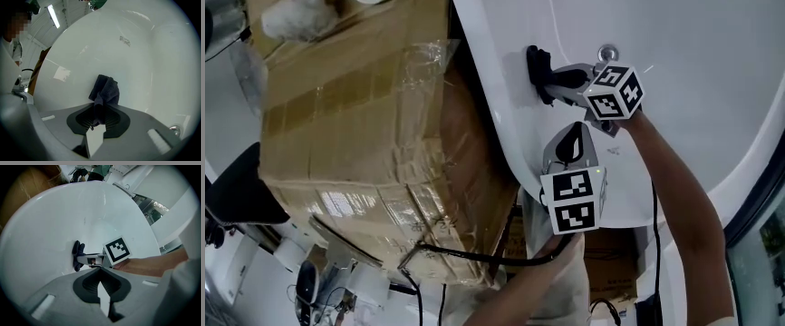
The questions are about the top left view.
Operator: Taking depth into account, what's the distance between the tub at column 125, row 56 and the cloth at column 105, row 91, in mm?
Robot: 164 millimeters.
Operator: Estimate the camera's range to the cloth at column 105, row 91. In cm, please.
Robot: 10.8 centimeters.
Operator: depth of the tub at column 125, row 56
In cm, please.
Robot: 16.9 centimeters.
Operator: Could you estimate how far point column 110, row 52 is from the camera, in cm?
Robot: 15.9 centimeters.
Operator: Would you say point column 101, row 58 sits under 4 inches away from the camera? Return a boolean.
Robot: False
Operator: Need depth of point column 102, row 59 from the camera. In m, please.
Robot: 0.156 meters.
